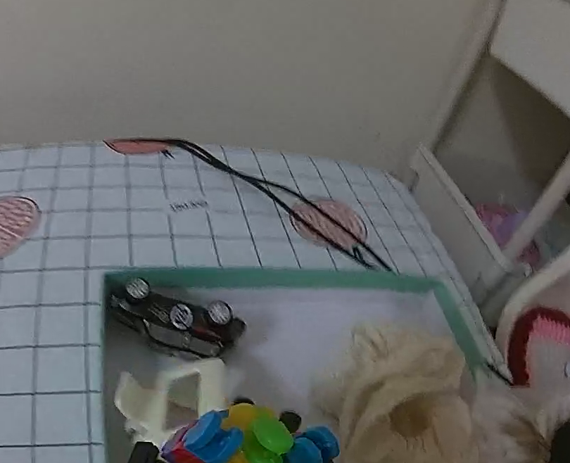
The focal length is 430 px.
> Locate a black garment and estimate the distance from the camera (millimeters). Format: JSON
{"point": null, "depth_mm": null}
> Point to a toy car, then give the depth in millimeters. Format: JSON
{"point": [179, 319], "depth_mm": 206}
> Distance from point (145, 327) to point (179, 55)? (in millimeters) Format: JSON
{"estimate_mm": 309}
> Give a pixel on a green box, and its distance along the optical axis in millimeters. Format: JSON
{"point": [271, 278], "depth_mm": 256}
